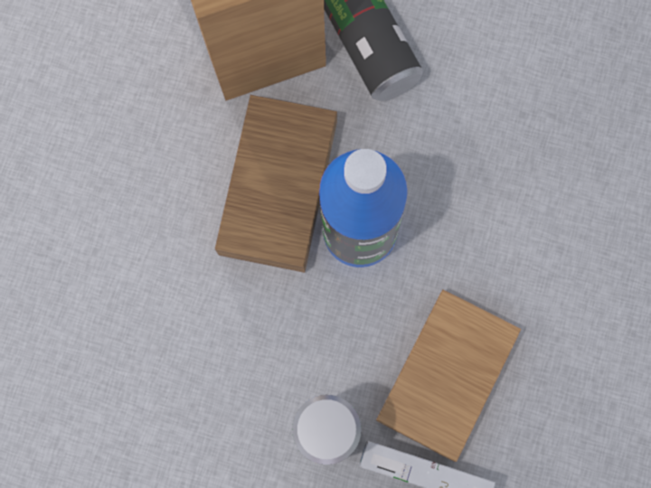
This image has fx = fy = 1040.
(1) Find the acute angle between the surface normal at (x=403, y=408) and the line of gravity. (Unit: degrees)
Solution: 0
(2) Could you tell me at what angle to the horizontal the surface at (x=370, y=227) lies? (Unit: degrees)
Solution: 64
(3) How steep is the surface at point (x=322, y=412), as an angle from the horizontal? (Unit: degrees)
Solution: 0
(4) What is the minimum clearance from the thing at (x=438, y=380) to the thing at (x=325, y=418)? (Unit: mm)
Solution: 16
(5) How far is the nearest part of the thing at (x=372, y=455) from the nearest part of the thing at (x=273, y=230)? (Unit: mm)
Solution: 161
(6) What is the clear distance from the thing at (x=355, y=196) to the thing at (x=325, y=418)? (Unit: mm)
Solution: 124
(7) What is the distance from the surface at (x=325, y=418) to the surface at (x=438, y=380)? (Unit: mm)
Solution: 150
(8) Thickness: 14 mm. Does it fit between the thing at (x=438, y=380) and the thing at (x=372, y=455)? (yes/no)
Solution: no
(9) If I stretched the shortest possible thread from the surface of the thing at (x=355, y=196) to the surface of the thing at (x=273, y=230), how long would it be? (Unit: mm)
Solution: 7
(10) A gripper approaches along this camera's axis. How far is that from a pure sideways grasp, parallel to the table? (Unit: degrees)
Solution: 79
